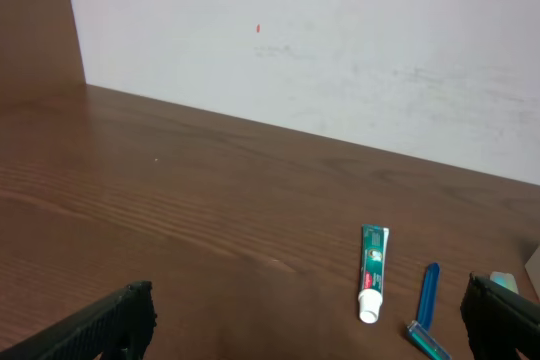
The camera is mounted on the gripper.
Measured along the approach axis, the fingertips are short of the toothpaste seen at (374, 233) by 237 millimetres.
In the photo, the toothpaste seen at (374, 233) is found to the right of the gripper.
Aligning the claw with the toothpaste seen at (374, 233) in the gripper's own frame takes 82 millimetres to the right and 145 millimetres down.
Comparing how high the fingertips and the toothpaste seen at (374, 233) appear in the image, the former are lower.
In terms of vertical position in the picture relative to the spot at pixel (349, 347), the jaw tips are further up.
